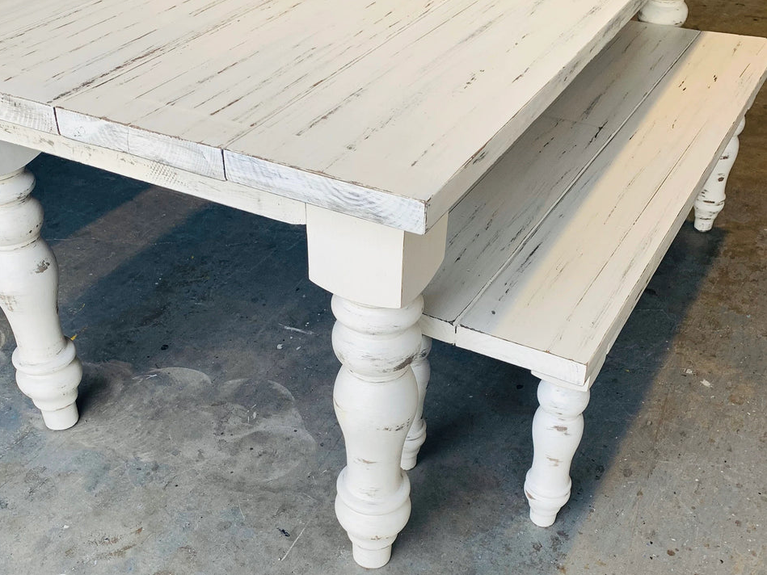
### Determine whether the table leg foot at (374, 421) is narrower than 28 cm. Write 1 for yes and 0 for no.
1

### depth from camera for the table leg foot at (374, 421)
Somewhere near 2185 mm.

